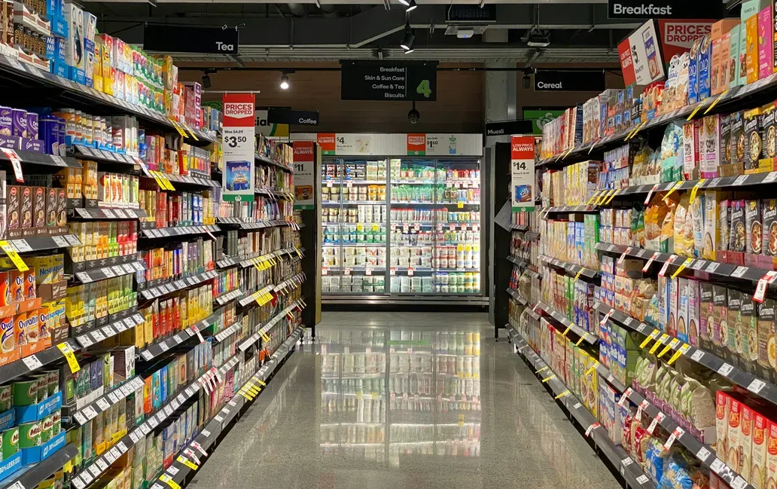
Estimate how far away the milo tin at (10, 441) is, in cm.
266.2
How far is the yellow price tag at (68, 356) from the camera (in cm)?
292.6
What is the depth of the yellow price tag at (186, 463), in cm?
450.8
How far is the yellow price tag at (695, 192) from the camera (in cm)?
338.0
